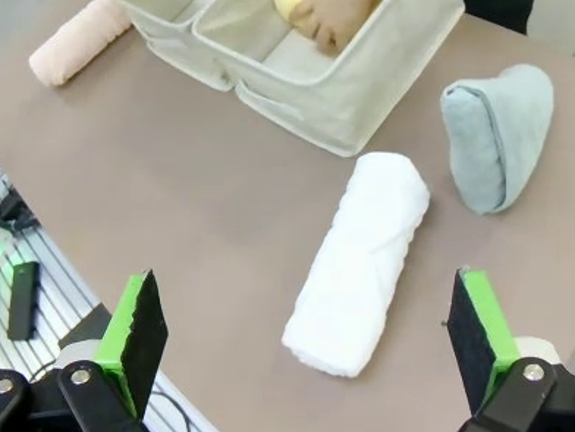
real length of the white roll at [335, 326] (cm)? Answer in a sentence.
The span of the white roll at [335, 326] along its longest direction is 21.9 centimetres.
Jaw opening for the white roll at [335, 326] (cm)? Answer in a sentence.
From the image, the width of the white roll at [335, 326] is estimated at 7.9 centimetres.
Work out how far the white roll at [335, 326] is from the pink roll at [91, 31]. Give it in cm. Answer in a sentence.
The real-world distance between the white roll at [335, 326] and the pink roll at [91, 31] is approximately 66.9 centimetres.
